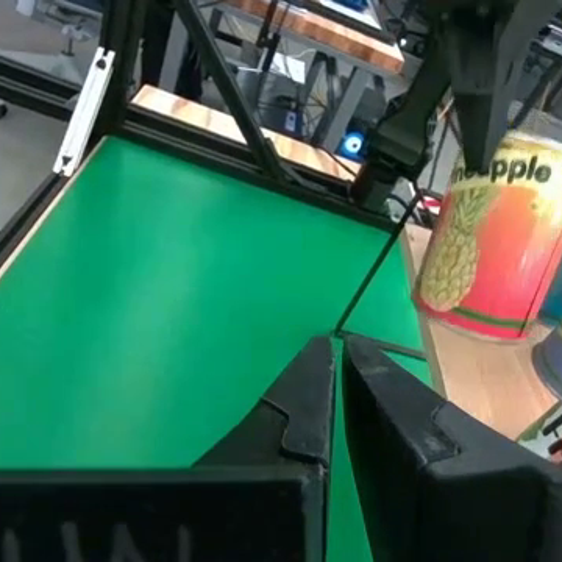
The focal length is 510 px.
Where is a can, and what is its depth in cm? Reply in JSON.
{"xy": [511, 208], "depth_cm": 23.3}
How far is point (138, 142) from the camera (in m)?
0.645
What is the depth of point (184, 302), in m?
0.476
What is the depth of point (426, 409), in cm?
7.2
